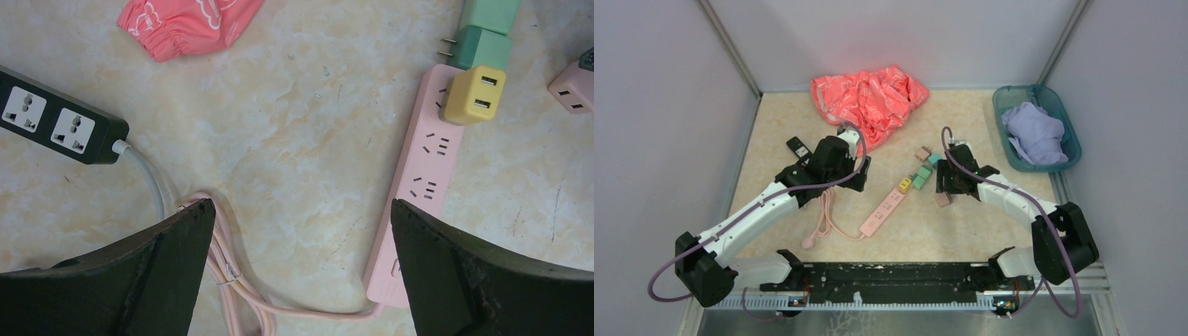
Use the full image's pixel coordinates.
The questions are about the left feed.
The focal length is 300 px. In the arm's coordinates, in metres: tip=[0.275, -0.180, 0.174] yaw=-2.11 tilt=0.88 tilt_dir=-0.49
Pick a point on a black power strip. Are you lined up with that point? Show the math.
Black power strip: pixel (56, 119)
Spot straight below the gripper: (310, 187)
Gap right in the image ≈ -0.236 m
Gap up in the image ≈ 0.064 m
Image right, in the arm's axes = (cos(yaw), sin(yaw)) = (cos(-2.11), sin(-2.11)) = (-0.513, -0.858)
Image up, in the arm's axes = (-sin(yaw), cos(yaw)) = (0.858, -0.513)
Move = gap right × image right + gap up × image up = -0.236 × (-0.513, -0.858) + 0.064 × (0.858, -0.513) = (0.176, 0.170) m
Goal = tip + move = (0.275, -0.180) + (0.176, 0.170) = (0.451, -0.010) m
Length of the move = √(0.176² + 0.170²) = 0.245 m
Lined up (within 0.02 m)? 0.245 ≥ 0.02, so no
